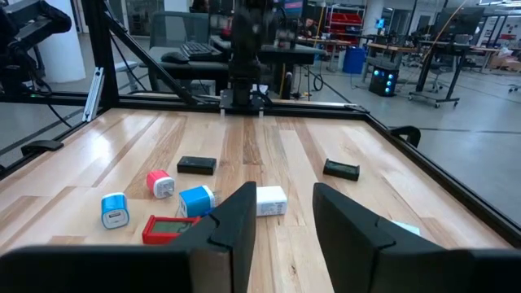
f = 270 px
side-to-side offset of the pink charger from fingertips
left: 15.5 centimeters
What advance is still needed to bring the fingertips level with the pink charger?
roughly 23.9 centimeters
